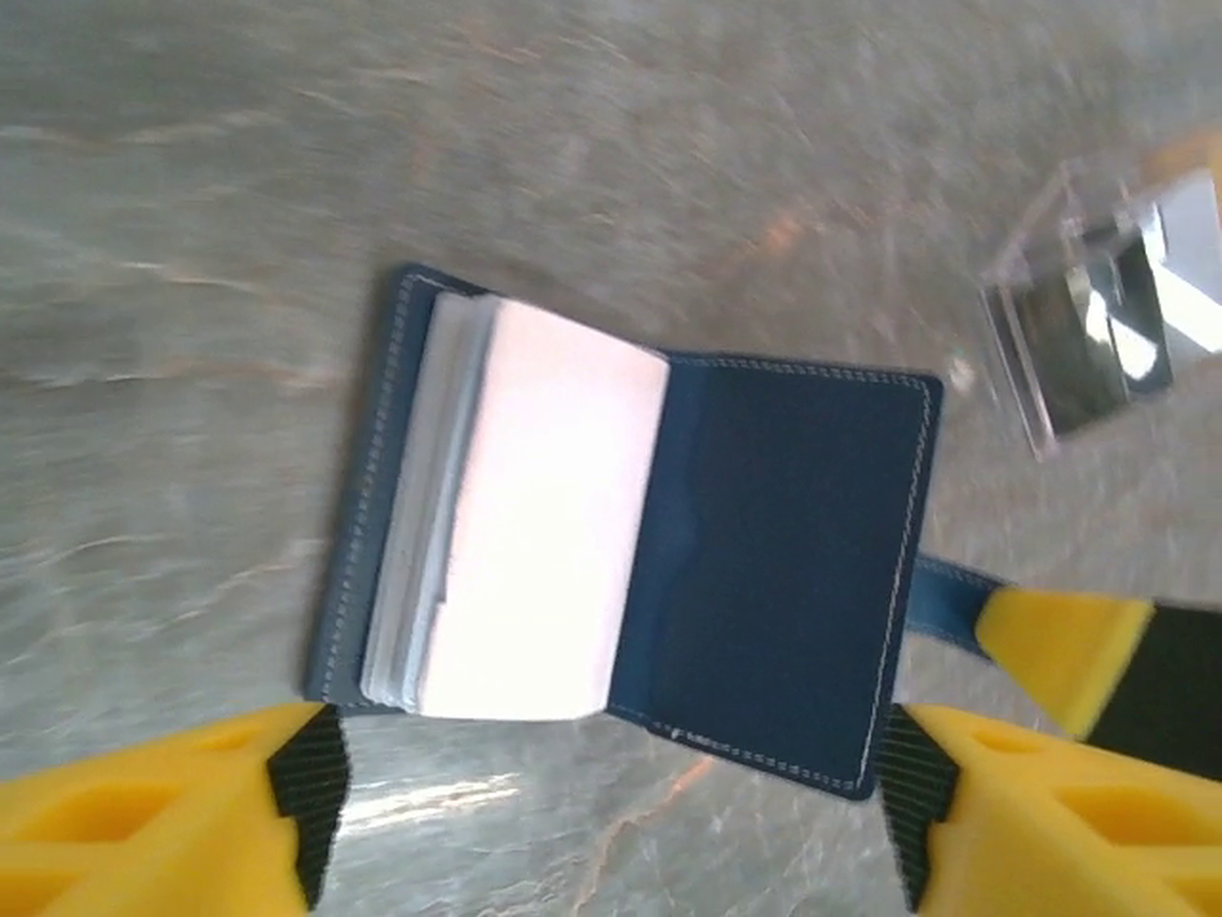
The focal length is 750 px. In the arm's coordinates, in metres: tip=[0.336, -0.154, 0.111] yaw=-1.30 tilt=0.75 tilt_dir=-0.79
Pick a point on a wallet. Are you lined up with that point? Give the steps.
Wallet: at (770, 593)
Where the gripper would land if lowered vertically: (343, 579)
Gap right in the image ≈ 0.087 m
Gap up in the image ≈ -0.009 m
Image right, in the arm's axes = (cos(yaw), sin(yaw)) = (cos(-1.30), sin(-1.30)) = (0.267, -0.964)
Image up, in the arm's axes = (-sin(yaw), cos(yaw)) = (0.964, 0.267)
Move = gap right × image right + gap up × image up = 0.087 × (0.267, -0.964) + (-0.009) × (0.964, 0.267) = (0.015, -0.086) m
Target = tip + move = (0.336, -0.154) + (0.015, -0.086) = (0.351, -0.240) m
Distance to move = √(0.015² + (-0.086)²) = 0.087 m
Lined up (within 0.02 m)? 0.087 ≥ 0.02, so no
